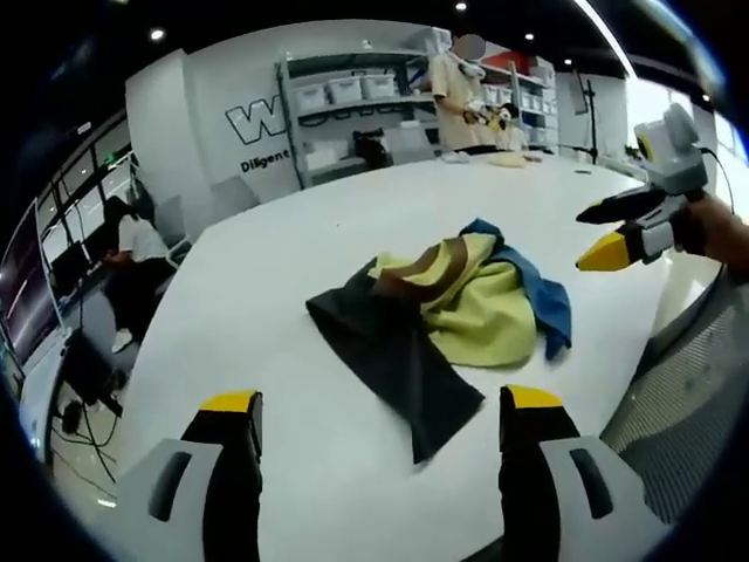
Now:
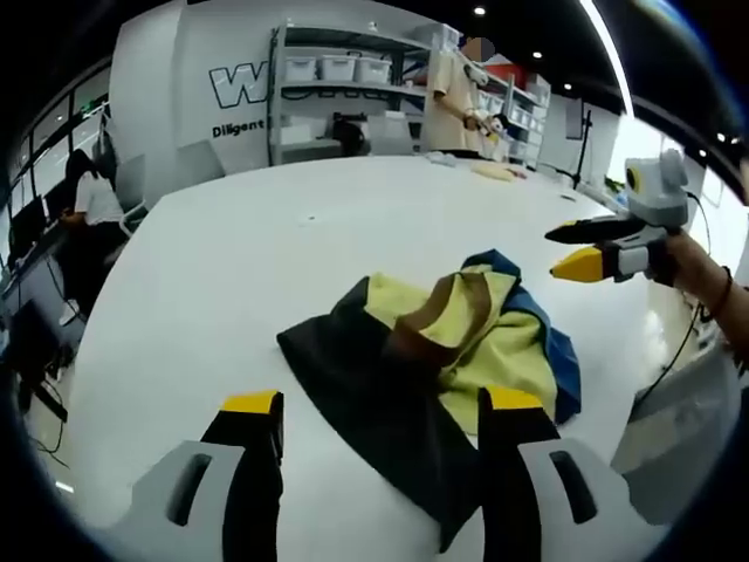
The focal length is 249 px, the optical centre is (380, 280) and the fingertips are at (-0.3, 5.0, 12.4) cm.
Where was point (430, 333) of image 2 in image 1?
[412, 279]
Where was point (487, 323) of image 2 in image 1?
[465, 271]
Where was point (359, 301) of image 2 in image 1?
[366, 271]
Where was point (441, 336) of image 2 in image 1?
[421, 280]
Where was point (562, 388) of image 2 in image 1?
[547, 324]
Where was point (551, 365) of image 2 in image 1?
[532, 303]
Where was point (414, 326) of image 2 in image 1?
[398, 274]
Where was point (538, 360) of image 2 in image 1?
[518, 299]
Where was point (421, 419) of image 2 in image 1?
[409, 348]
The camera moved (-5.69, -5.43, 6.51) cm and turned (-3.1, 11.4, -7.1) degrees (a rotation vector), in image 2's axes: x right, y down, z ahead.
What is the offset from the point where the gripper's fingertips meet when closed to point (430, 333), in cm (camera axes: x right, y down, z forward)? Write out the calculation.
In image 1: (412, 279)
Lens distortion: small
With the camera's turn undone = (412, 279) rotated by (3.1, -11.4, 7.1) degrees = (363, 266)
Shift in x = 363 - 430 = -67 px
Pixels from centre = 363 - 380 = -17 px
Depth = (focal length * move right - pixels from centre * move ahead) / shift = (249 * (-5.69) - (-17) * 6.51) / (-67) = (-1416.81 - (-110.67)) / (-67) = -1306.14 / (-67) = 19.5 cm
Right of the camera: about 4.1 cm
Down from the camera: about 4.2 cm
From the fingertips = (right, down, depth) - fingertips = (4.1, 4.2, 19.5) - (-0.3, 5.0, 12.4) = (4.4, -0.8, 7.1) cm
Between the fingers? no
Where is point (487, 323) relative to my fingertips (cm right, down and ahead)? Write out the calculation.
In image 1: (465, 271)
Lens distortion: small
With the camera's turn undone = (465, 271) rotated by (3.1, -11.4, 7.1) degrees = (414, 265)
Shift in x = 414 - 487 = -73 px
Pixels from centre = 414 - 380 = 34 px
Depth = (focal length * move right - pixels from centre * move ahead) / shift = (249 * (-5.69) - 34 * 6.51) / (-73) = (-1416.81 - 221.34) / (-73) = -1638.15 / (-73) = 22.4 cm
Right of the camera: about 10.5 cm
Down from the camera: about 4.2 cm
From the fingertips = (right, down, depth) - fingertips = (10.5, 4.2, 22.4) - (-0.3, 5.0, 12.4) = (10.8, -0.8, 10.0) cm
Between the fingers? no
